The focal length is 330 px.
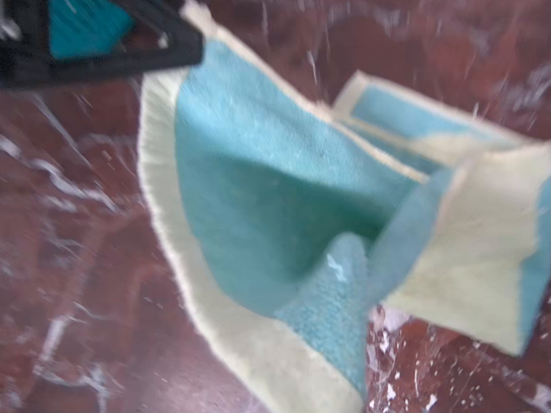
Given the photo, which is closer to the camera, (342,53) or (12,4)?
(12,4)

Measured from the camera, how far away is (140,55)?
0.161 meters

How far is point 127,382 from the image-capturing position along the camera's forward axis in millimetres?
287

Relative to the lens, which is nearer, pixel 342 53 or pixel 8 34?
pixel 8 34

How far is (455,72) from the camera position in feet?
0.874

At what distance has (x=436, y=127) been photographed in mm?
257

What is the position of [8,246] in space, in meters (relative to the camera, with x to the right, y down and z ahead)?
(-0.251, 0.037, 0.365)

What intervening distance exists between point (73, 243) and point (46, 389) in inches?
4.58

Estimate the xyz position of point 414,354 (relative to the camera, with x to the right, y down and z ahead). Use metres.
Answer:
(0.101, 0.100, 0.221)

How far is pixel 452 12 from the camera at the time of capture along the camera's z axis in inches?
11.11

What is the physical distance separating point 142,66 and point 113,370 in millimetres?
238

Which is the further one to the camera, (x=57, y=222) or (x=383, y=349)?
(x=57, y=222)

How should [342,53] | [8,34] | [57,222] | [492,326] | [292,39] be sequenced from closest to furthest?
[8,34] → [492,326] → [342,53] → [292,39] → [57,222]

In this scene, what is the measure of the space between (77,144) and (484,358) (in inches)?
16.16

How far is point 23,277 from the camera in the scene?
0.349m

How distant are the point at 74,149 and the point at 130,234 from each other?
4.48 inches

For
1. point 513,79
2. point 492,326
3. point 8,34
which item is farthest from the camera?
point 513,79

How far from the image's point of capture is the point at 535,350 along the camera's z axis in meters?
0.196

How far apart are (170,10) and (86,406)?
0.288m

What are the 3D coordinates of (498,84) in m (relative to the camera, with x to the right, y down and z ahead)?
(0.187, -0.096, 0.252)

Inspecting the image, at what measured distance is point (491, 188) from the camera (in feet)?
0.726

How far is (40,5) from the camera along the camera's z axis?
146mm

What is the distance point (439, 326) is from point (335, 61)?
233 millimetres
